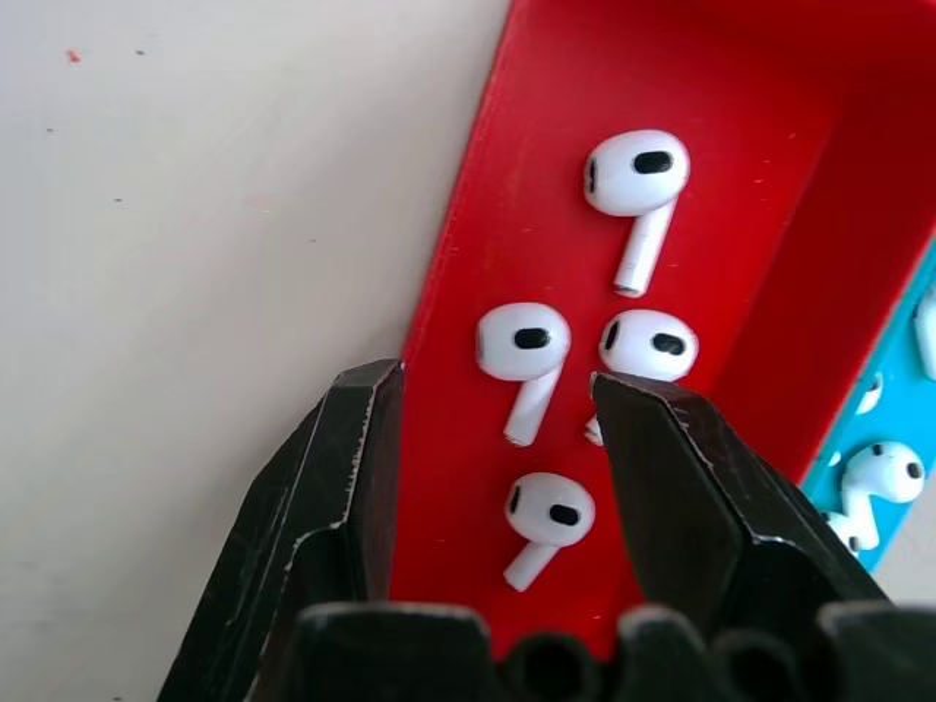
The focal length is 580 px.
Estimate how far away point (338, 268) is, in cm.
10.8
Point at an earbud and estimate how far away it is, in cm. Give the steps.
Position in the image: (638, 168)
Edge pixels: (585, 191), (669, 222)
Span in pixels = √((669 - 585)² + (222 - 191)²) = 90 px
True span ≈ 1.6 cm
Depth = focal length × true span / span in pixels = 580 × 1.6 / 90 = 10.3 cm
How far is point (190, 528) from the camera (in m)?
0.12
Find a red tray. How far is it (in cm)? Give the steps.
Position in the image: (800, 103)
Edge pixels: (440, 243), (857, 374)
Span in pixels = √((857 - 440)² + (374 - 243)²) = 437 px
True span ≈ 7.8 cm
Depth = focal length × true span / span in pixels = 580 × 7.8 / 437 = 10.4 cm
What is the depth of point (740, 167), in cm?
11.3
